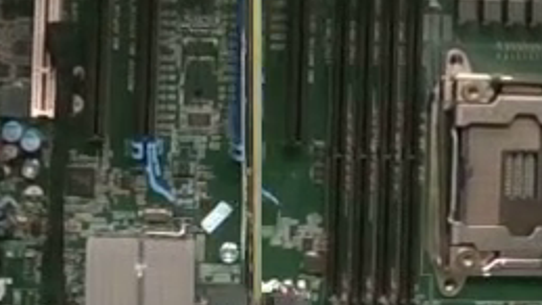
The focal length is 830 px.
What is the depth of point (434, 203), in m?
0.343
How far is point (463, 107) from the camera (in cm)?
34.2
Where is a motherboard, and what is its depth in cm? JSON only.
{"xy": [348, 74], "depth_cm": 34.3}
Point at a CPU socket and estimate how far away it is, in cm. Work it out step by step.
Location: (520, 143)
Edges: (517, 275), (520, 77)
Apparent span = sqrt((520 - 517)^2 + (275 - 77)^2) = 198 px
Actual span: about 8.3 cm
Distance = focal length * actual span / apparent span = 830 * 8.3 / 198 = 34.8 cm
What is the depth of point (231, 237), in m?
0.342
